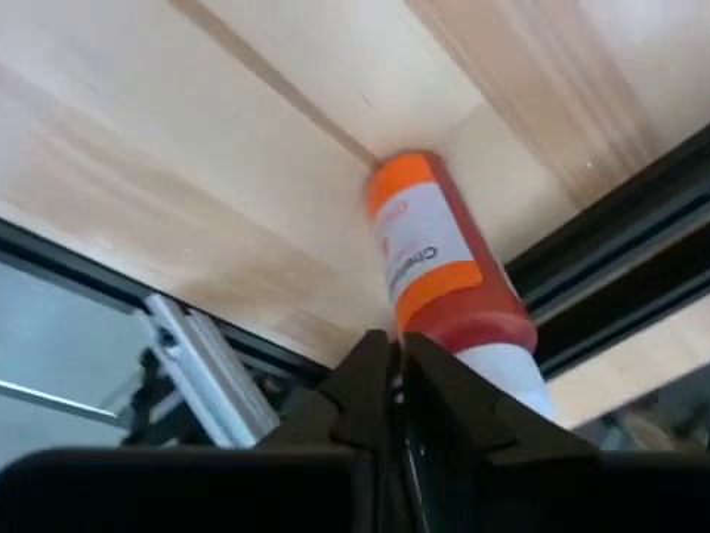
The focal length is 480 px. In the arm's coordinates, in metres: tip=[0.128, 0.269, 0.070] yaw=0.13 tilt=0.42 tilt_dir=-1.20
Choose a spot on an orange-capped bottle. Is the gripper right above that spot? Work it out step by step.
Orange-capped bottle: pixel (440, 274)
Spot straight below the gripper: (355, 151)
Error right in the image ~ 0.015 m
Error up in the image ~ -0.001 m
Image right, in the arm's axes = (cos(yaw), sin(yaw)) = (cos(0.13), sin(0.13)) = (0.992, 0.130)
Image up, in the arm's axes = (-sin(yaw), cos(yaw)) = (-0.130, 0.992)
Move = error right * image right + error up * image up = 0.015 * (0.992, 0.130) + (-0.001) * (-0.130, 0.992) = (0.015, 0.001) m
New position = tip + move = (0.128, 0.269) + (0.015, 0.001) = (0.143, 0.270) m
Distance to move = sqrt(0.015**2 + 0.001**2) = 0.015 m
Lined up (within 0.02 m)? 0.015 < 0.02, so yes
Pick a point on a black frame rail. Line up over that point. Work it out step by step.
Black frame rail: pixel (647, 222)
Spot straight below the gripper: (355, 151)
Error right in the image ~ 0.114 m
Error up in the image ~ -0.028 m
Image right, in the arm's axes = (cos(yaw), sin(yaw)) = (cos(0.13), sin(0.13)) = (0.992, 0.130)
Image up, in the arm's axes = (-sin(yaw), cos(yaw)) = (-0.130, 0.992)
Move = error right * image right + error up * image up = 0.114 * (0.992, 0.130) + (-0.028) * (-0.130, 0.992) = (0.117, -0.013) m
New position = tip + move = (0.128, 0.269) + (0.117, -0.013) = (0.245, 0.256) m
Distance to move = sqrt(0.117**2 + (-0.013)**2) = 0.118 m
Lined up to begin with (within 0.02 m)? 0.118 >= 0.02, so no
